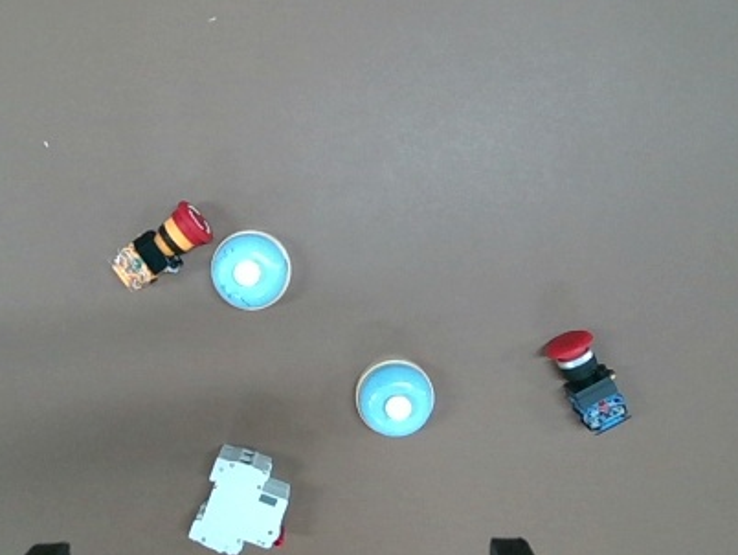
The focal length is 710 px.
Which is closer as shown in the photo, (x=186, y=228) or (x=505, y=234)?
(x=186, y=228)

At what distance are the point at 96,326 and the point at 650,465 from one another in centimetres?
47.7

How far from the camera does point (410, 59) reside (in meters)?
0.564

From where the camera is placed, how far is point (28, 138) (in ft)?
1.829

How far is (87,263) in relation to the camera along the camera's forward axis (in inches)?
22.40

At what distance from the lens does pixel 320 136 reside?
0.567 metres

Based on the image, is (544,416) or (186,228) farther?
(544,416)

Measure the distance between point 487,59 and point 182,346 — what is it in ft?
1.101

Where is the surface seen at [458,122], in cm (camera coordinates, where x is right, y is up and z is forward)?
(7.0, 12.3, 57.1)

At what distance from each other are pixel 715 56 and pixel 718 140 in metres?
0.065

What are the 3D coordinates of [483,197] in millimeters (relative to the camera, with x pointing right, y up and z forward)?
(91, 64, 577)

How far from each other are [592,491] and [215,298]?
35.4cm

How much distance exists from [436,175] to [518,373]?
176 millimetres

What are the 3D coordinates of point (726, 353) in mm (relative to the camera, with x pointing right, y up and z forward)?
(292, -63, 597)

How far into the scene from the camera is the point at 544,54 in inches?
22.37

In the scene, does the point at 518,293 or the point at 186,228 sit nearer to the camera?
the point at 186,228

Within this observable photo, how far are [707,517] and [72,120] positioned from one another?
0.621 m

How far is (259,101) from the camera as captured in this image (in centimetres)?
56.3

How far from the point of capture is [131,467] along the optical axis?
1.924 ft

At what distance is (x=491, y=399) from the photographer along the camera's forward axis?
594 mm

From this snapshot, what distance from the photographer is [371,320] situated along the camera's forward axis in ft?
1.915
